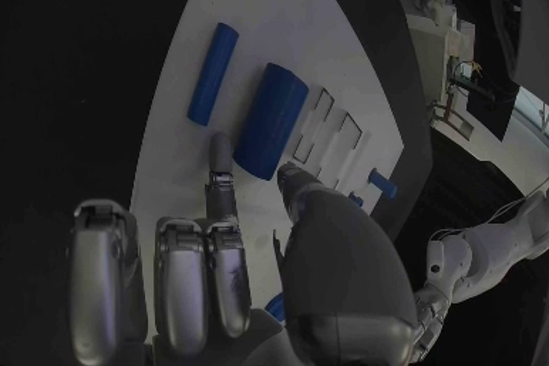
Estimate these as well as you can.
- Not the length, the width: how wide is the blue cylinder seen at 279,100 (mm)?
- 29 mm
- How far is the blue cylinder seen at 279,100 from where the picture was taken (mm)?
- 111 mm
